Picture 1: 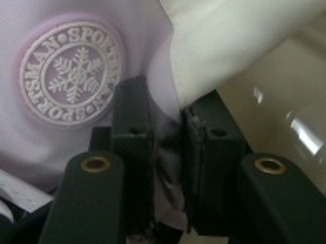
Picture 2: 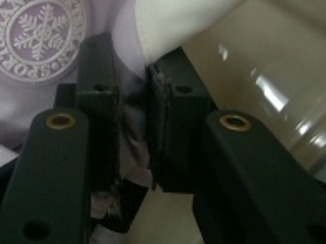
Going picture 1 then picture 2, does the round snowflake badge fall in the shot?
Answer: no
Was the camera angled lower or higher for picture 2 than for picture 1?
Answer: lower
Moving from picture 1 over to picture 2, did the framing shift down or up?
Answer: down
